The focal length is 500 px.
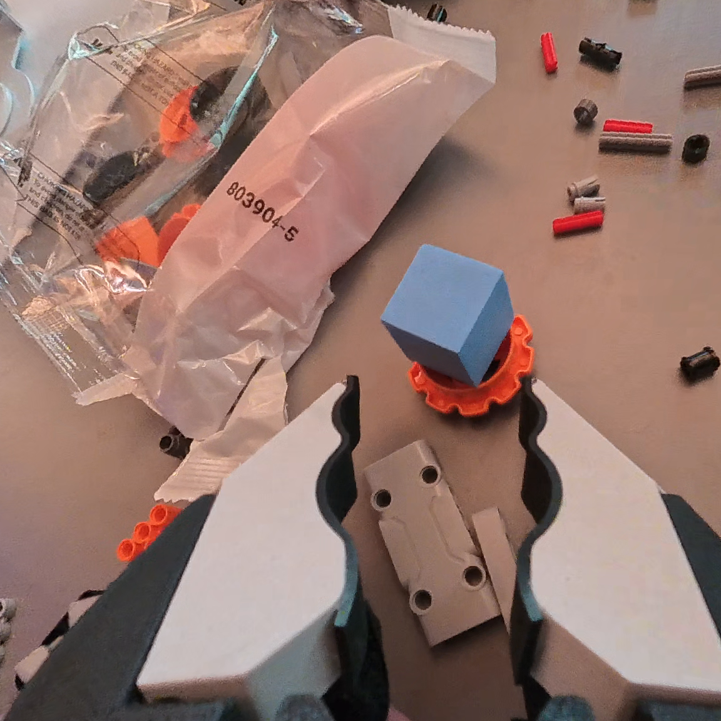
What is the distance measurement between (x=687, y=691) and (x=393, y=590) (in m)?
0.102

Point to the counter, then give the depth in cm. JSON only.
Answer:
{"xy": [652, 292], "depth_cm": 14.9}

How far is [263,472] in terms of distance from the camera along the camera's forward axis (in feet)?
0.327

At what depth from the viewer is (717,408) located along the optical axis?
12.7cm

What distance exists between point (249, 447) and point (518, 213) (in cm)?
12.3

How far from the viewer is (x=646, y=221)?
0.160 metres

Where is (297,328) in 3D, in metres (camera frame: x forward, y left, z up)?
(0.187, 0.020, 0.009)

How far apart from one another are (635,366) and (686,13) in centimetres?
13.8

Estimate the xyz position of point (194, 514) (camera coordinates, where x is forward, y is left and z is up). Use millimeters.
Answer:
(90, 28, -28)

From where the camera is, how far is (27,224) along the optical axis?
248 mm

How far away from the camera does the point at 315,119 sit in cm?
18.0

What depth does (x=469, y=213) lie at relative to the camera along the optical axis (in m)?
0.190

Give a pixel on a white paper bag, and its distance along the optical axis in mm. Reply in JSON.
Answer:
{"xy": [288, 234], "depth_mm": 177}

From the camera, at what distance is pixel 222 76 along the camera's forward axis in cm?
22.1

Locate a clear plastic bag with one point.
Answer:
(112,130)

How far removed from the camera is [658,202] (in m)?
0.161

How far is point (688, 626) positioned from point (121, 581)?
0.269 feet
